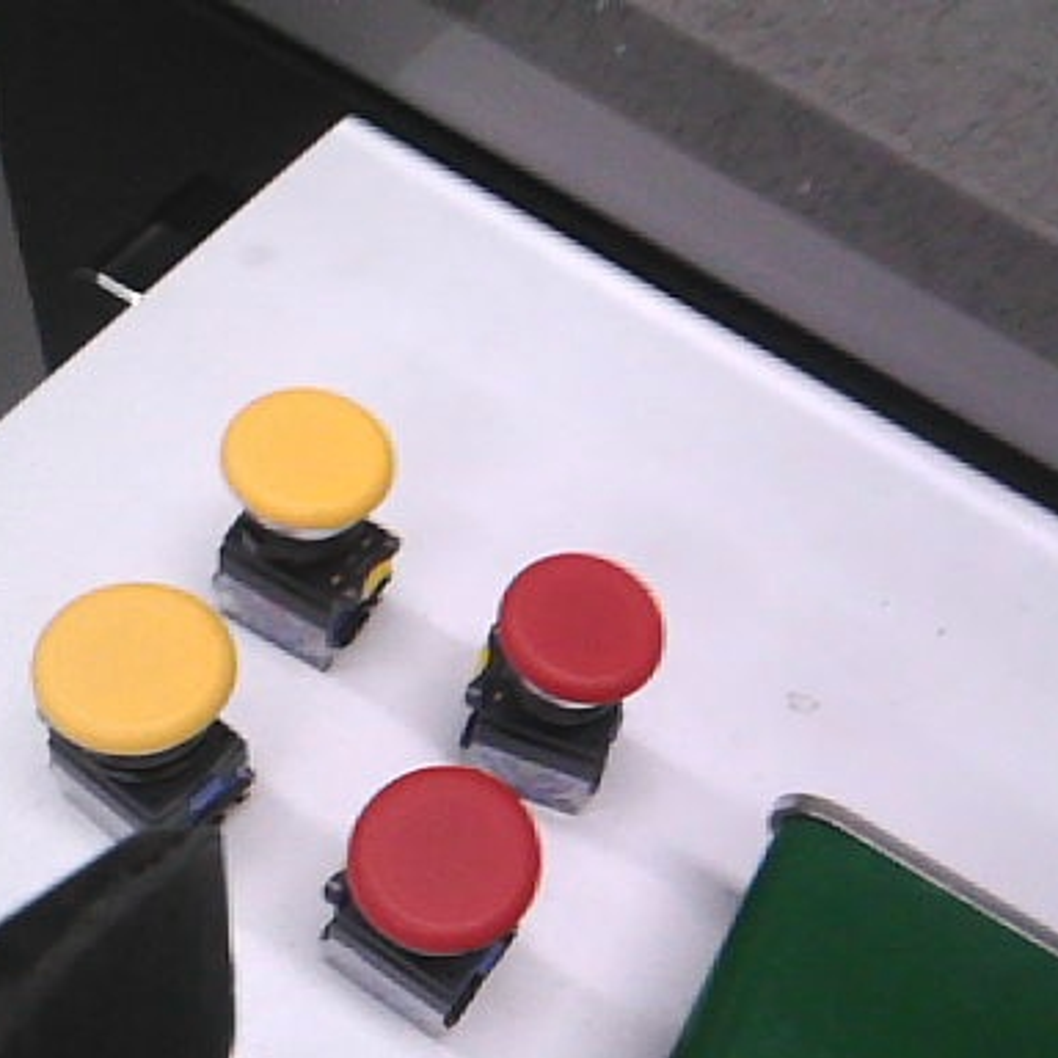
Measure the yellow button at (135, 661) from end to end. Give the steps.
Actual size ≈ 3.6 cm
Opposite edges: (135, 585), (135, 753)
Size in the image = 753 - 585 = 168 px
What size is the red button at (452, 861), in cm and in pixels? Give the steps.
Actual size ≈ 3.7 cm
Opposite edges: (348, 861), (538, 861)
Size in the image = 538 - 348 = 190 px
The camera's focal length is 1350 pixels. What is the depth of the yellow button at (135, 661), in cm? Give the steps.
Depth = focal length * actual size / size in the image = 1350 * 3.6 / 168 = 28.9 cm
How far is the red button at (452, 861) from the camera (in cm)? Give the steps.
Depth = focal length * actual size / size in the image = 1350 * 3.7 / 190 = 26.3 cm
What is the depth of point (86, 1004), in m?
0.088
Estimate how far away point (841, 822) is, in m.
0.299
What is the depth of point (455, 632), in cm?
37.5
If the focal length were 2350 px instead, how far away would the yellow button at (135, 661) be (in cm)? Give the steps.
Depth = focal length * actual size / size in the image = 2350 * 3.6 / 168 = 50.4 cm
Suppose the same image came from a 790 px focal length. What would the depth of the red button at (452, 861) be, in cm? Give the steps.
Depth = focal length * actual size / size in the image = 790 * 3.7 / 190 = 15.4 cm
